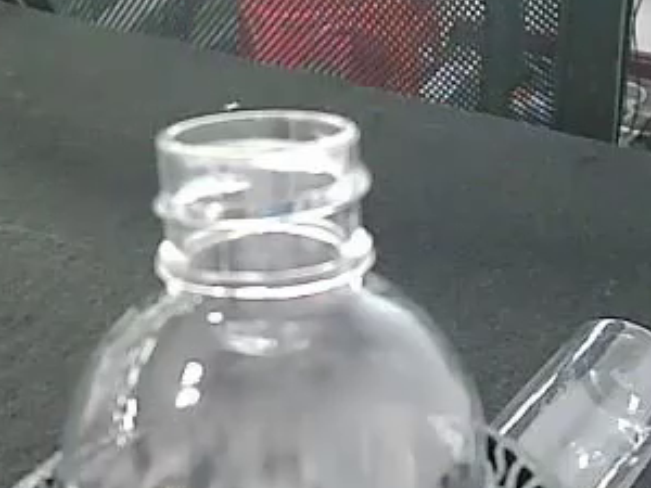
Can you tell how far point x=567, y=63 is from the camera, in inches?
19.9 in
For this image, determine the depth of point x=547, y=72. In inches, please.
20.2 in
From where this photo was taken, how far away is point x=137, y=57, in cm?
54.0 cm
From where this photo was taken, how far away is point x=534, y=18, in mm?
499 mm
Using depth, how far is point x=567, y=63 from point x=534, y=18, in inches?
1.1 in
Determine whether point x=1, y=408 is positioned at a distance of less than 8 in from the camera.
No
